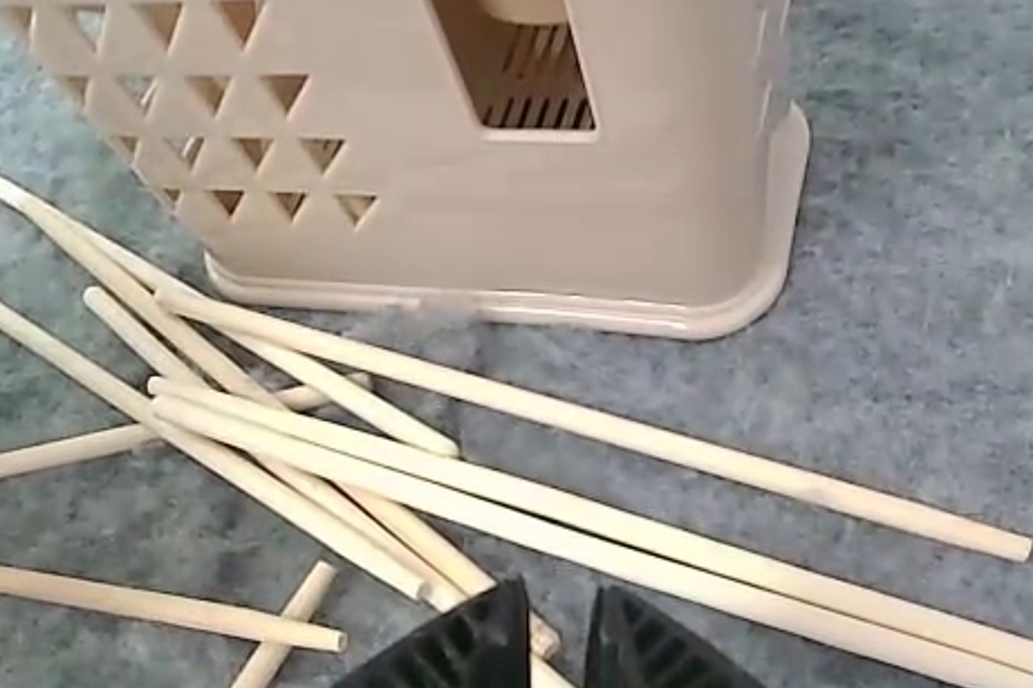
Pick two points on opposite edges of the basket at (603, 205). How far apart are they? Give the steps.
Actual span ≈ 15.0 cm
Edges: (99, 124), (807, 124)
Span in the image = 807 - 99 = 708 px
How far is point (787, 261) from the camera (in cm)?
21.5
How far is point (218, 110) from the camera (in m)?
0.190
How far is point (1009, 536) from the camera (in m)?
0.181
